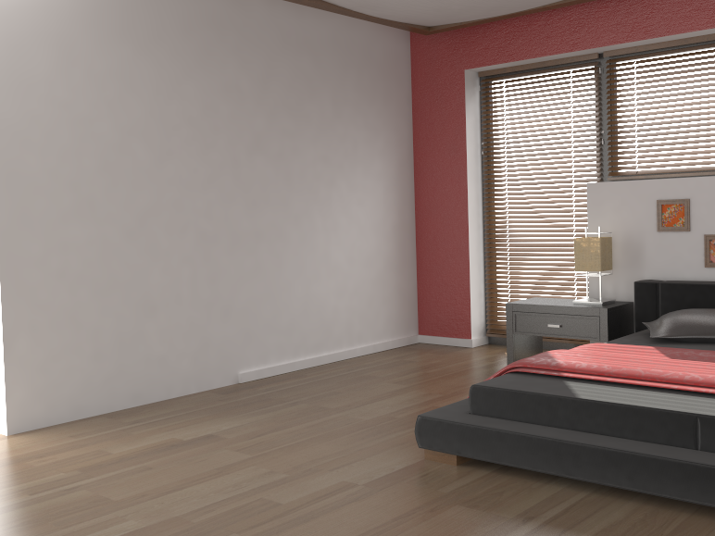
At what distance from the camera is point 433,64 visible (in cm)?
633

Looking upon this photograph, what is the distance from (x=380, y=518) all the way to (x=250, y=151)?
298 cm

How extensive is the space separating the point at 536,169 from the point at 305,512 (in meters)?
3.81

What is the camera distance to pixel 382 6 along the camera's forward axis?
5134mm

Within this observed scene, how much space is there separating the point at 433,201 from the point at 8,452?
371 centimetres

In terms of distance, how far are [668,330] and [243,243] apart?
2542 millimetres

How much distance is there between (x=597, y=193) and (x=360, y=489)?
10.2ft

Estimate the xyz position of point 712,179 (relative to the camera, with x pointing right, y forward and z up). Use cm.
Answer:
(214, 496, 54)

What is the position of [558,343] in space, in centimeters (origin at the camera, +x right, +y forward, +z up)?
(147, 604, -55)

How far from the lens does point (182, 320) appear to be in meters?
4.83

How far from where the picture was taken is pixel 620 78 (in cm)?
562

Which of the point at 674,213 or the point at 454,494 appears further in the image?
the point at 674,213

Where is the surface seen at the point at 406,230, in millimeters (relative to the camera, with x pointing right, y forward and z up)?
(382, 6459, 292)

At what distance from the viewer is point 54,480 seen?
331cm

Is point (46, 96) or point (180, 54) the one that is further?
point (180, 54)

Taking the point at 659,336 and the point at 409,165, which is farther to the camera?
the point at 409,165

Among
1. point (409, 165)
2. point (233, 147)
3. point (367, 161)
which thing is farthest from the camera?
point (409, 165)

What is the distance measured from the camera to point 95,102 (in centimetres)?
436

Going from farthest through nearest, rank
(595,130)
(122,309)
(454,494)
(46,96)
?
(595,130)
(122,309)
(46,96)
(454,494)

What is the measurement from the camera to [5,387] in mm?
4023

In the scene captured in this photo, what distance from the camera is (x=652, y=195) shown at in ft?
17.1

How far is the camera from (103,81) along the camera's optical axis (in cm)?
439

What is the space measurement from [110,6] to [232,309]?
1.91 meters
